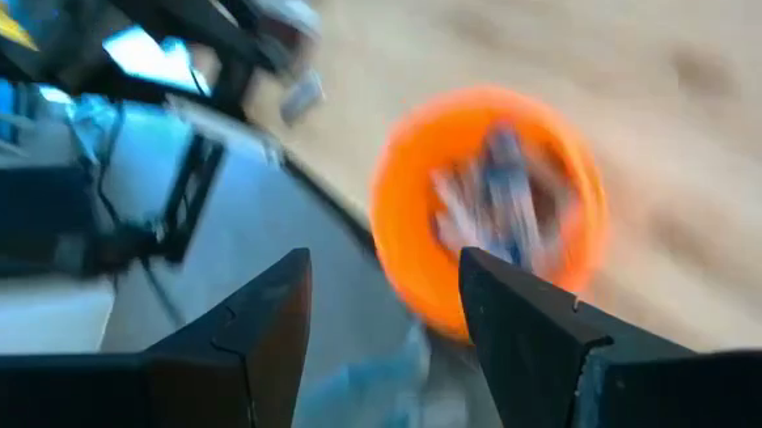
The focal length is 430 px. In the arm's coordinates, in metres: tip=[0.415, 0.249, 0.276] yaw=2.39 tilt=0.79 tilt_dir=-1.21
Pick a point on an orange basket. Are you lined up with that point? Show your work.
Orange basket: pixel (437, 135)
Where the gripper would land if it went straight down: (618, 205)
Gap right in the picture ~ -0.102 m
Gap up in the picture ~ 0.052 m
Picture right, in the arm's axes = (cos(yaw), sin(yaw)) = (cos(2.39), sin(2.39)) = (-0.731, 0.683)
Picture up, in the arm's axes = (-sin(yaw), cos(yaw)) = (-0.683, -0.731)
Move = gap right * picture right + gap up * picture up = -0.102 * (-0.731, 0.683) + 0.052 * (-0.683, -0.731) = (0.039, -0.108) m
Target = tip + move = (0.415, 0.249) + (0.039, -0.108) = (0.454, 0.141) m
Length of the move = sqrt(0.039**2 + (-0.108)**2) = 0.115 m
Lined up (within 0.02 m)? 0.115 >= 0.02, so no
